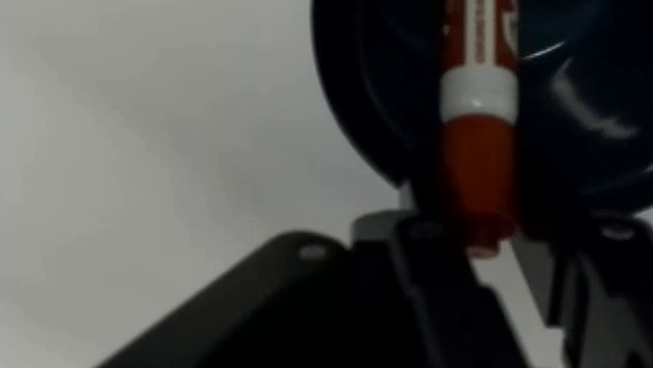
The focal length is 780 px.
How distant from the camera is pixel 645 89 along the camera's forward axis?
19.2 centimetres

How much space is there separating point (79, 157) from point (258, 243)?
2.77 inches

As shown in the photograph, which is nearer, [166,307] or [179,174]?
[179,174]

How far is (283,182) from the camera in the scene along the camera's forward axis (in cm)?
27.6

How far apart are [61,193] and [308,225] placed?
0.088m

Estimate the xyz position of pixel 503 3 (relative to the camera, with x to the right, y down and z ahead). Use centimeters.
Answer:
(3.9, -3.9, 16.7)

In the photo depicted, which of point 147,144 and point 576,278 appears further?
point 147,144

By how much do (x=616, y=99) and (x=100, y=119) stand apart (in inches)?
6.52

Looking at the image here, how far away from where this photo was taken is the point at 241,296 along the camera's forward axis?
0.110 metres

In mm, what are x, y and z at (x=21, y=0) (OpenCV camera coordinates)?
(-97, -59, 244)

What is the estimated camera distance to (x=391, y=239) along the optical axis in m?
0.127

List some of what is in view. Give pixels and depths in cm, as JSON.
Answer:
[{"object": "marker", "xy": [481, 15], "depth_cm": 16.6}]

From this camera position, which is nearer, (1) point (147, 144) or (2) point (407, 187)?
(2) point (407, 187)

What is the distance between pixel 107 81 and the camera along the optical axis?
0.257 m

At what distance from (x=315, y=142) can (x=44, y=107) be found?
0.093m

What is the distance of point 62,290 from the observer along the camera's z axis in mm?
298

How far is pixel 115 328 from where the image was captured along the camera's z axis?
1.006ft

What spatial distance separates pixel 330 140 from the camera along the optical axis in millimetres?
268
